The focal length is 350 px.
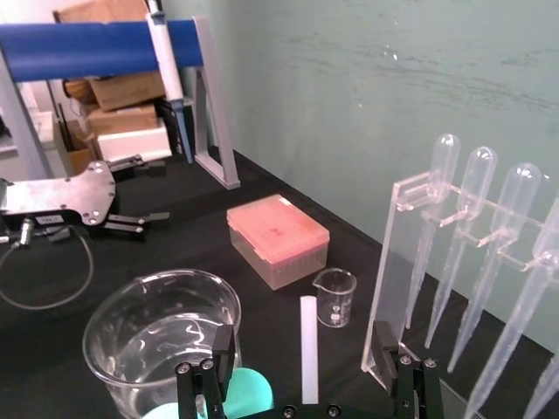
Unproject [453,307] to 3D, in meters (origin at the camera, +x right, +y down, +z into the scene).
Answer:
(0.188, 0.102, 0.376)

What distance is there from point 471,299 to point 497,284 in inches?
19.15

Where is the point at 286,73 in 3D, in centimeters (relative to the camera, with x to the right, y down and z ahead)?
(1.2, -40.5, 98.2)

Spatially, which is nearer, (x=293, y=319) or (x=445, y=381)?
(x=445, y=381)

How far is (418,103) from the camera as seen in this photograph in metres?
0.657

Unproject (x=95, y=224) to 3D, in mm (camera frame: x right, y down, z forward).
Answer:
(-174, 9, 317)

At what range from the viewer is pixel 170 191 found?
2.048 ft

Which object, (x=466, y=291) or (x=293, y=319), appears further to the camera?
(x=466, y=291)

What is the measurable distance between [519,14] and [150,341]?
61.6 cm

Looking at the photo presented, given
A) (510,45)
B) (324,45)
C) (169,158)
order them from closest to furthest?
(510,45)
(169,158)
(324,45)

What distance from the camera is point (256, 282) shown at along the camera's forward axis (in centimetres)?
41.6

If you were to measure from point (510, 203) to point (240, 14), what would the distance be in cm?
115.0

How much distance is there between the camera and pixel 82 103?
1.942m

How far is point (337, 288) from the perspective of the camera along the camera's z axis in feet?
1.193

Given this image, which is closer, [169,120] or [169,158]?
[169,158]

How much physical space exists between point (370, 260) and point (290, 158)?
2.336 ft

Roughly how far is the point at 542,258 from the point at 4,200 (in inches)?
16.37

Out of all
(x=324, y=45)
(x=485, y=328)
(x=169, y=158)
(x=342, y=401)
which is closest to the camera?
(x=342, y=401)

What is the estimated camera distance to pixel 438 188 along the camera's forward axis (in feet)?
0.679

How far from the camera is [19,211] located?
0.314 m

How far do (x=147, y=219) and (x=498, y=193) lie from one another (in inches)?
21.44

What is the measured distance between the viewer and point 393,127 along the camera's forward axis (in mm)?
729

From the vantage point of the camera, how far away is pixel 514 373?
307 mm
